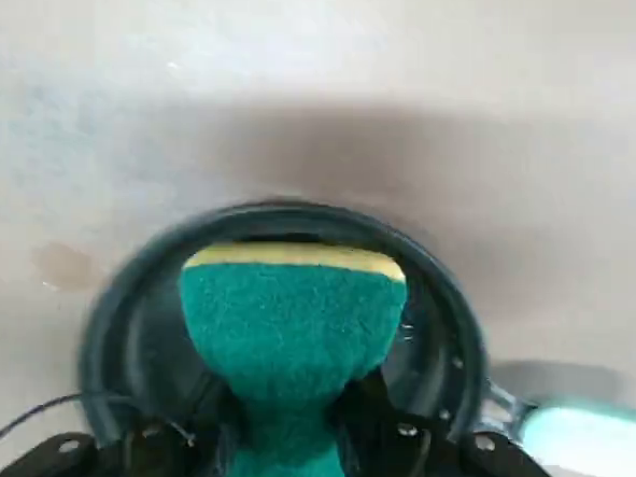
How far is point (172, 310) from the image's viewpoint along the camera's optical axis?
0.181 m

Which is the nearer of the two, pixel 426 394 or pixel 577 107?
pixel 577 107

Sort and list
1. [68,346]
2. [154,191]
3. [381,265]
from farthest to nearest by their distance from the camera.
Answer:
[68,346] > [154,191] > [381,265]

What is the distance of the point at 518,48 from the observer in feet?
0.491

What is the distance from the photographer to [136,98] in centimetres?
15.6

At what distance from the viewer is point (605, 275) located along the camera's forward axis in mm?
179

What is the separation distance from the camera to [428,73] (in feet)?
0.501

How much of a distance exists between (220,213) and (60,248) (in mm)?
82

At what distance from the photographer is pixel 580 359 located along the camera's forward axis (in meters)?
0.193

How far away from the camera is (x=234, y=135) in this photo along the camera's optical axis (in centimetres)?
16.0

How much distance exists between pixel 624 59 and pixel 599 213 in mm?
59

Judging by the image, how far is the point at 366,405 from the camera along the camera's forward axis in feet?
0.372

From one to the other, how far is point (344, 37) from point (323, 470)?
0.476 feet

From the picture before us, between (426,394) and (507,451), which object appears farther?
(426,394)

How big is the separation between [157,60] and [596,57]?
16.0 centimetres

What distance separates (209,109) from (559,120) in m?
0.133

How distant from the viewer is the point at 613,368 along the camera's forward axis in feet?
0.641

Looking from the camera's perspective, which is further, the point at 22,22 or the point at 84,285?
the point at 84,285

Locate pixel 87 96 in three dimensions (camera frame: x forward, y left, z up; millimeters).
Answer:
(155, 86, 53)

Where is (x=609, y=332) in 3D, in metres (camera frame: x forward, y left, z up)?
(0.189, -0.135, -0.043)

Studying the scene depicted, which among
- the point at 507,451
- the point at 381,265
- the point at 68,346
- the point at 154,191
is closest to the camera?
the point at 507,451

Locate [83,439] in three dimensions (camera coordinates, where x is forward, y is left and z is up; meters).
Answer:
(0.093, 0.053, -0.045)

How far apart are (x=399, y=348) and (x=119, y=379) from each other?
0.125 meters
